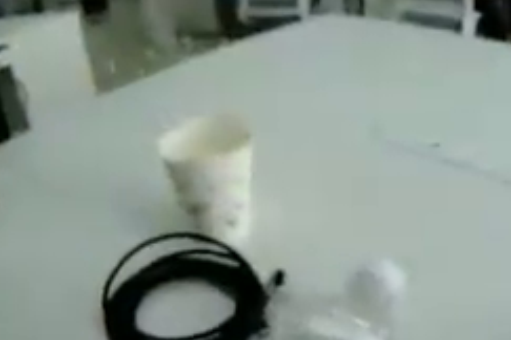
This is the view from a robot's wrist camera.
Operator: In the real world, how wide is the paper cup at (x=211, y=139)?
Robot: 5.7 cm
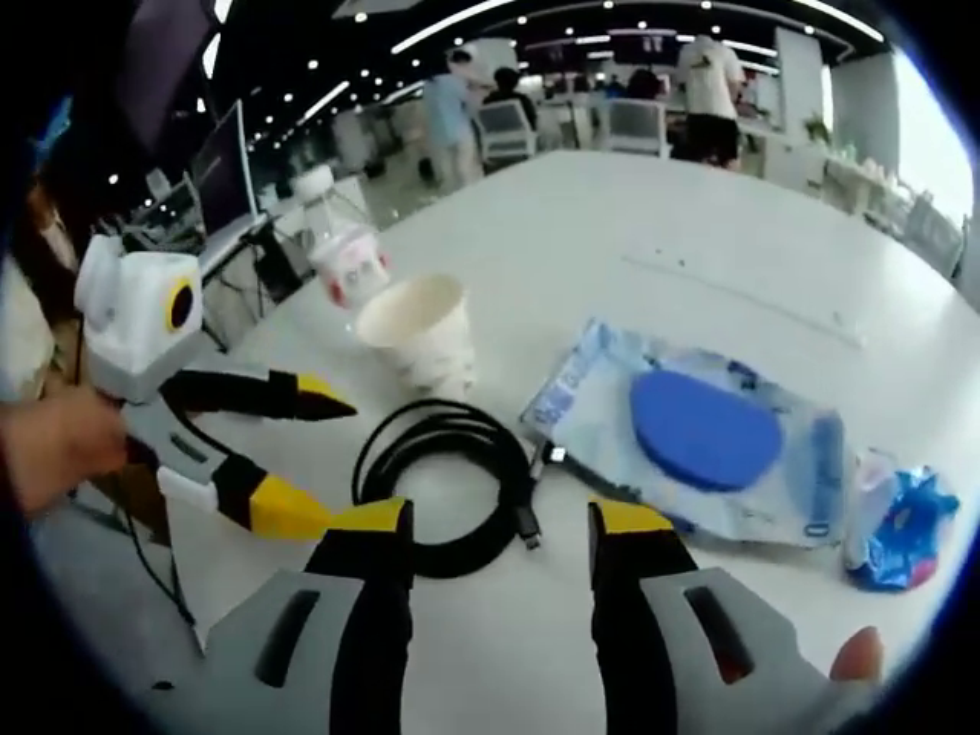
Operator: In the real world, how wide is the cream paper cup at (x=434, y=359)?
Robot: 5.7 cm
